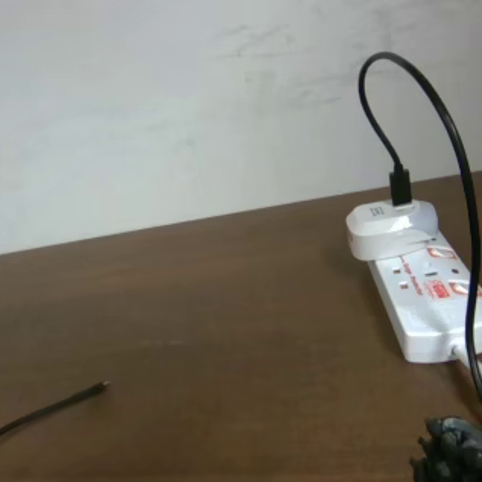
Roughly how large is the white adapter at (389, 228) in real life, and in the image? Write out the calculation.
Physical size ~ 7.1 cm
Opposite edges: (348, 235), (436, 221)
Size in the image = sqrt((436 - 348)**2 + (235 - 221)**2) = 89 px
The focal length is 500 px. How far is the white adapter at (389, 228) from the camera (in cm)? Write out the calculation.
Distance = focal length * physical size / size in the image = 500 * 7.1 / 89 = 39.9 cm
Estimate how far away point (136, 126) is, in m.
0.583
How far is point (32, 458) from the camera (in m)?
0.341
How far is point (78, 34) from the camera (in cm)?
54.0
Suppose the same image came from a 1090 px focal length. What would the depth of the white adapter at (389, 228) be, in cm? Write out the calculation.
Distance = focal length * physical size / size in the image = 1090 * 7.1 / 89 = 87.0 cm
